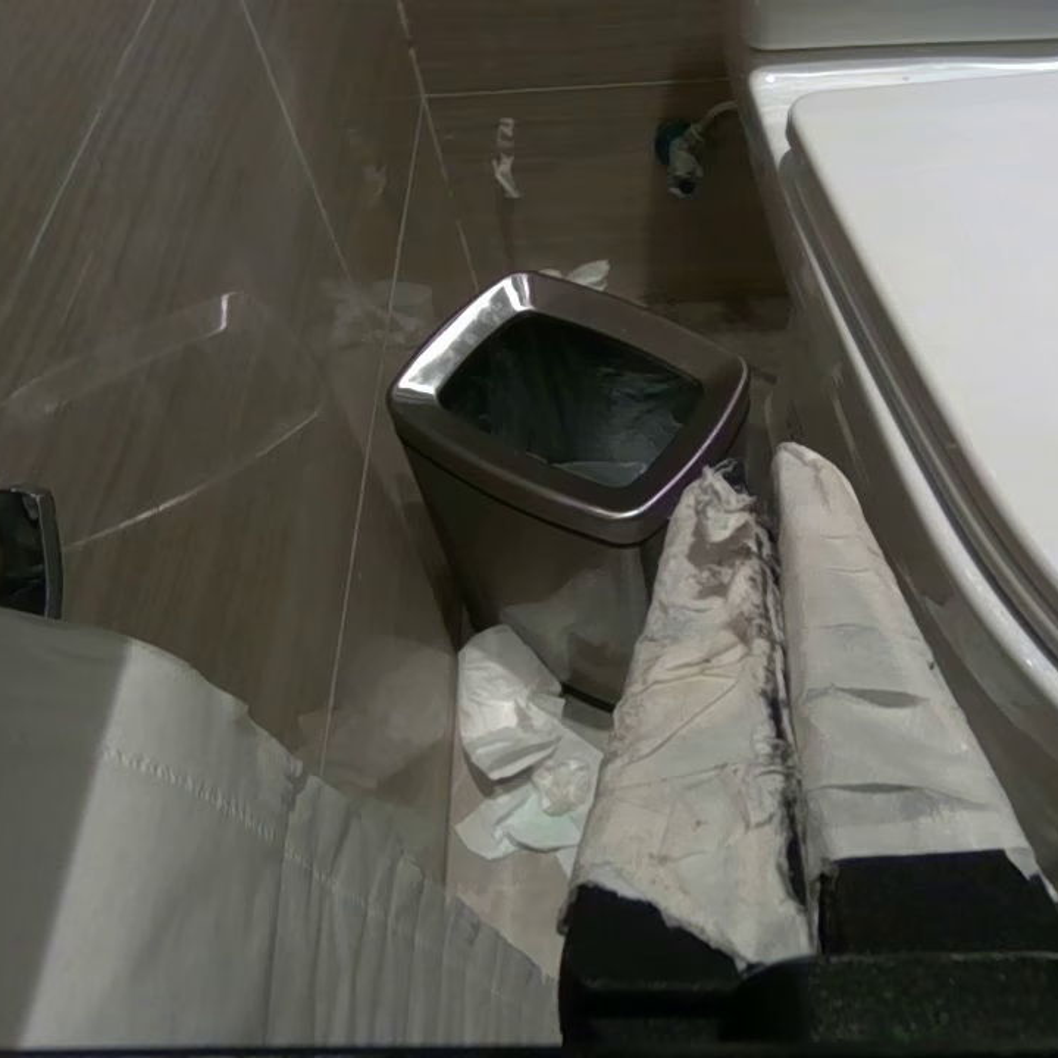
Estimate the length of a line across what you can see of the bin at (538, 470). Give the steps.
Actual size ≈ 27.8 cm
Edges: (470, 616), (618, 299)
Apparent size = √((618 − 470)² + (616 − 299)²) = 350 px
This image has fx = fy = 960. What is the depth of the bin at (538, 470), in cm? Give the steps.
Depth = focal length × actual size ÷ apparent size = 960 × 27.8 ÷ 350 = 76.3 cm
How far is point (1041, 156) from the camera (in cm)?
50.2
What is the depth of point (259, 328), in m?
0.443
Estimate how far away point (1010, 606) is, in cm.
39.3
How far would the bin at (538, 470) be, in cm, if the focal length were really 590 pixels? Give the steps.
Depth = focal length × actual size ÷ apparent size = 590 × 27.8 ÷ 350 = 46.9 cm
